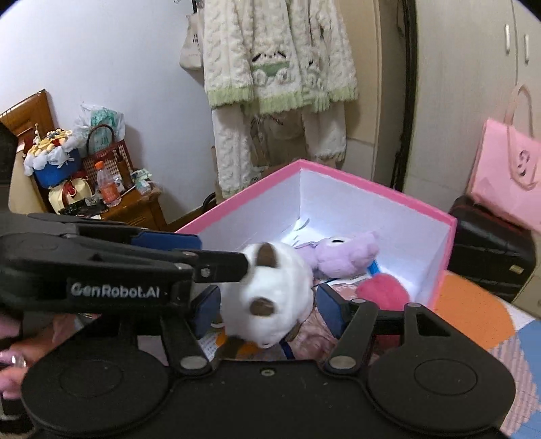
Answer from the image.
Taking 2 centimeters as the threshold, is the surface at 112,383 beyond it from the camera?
Yes
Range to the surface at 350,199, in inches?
11.3 inches
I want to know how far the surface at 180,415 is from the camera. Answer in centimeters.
3.9 centimeters
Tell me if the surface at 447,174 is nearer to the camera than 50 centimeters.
No
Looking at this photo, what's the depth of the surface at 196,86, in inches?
43.3 inches
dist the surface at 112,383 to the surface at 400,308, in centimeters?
18.6 centimeters
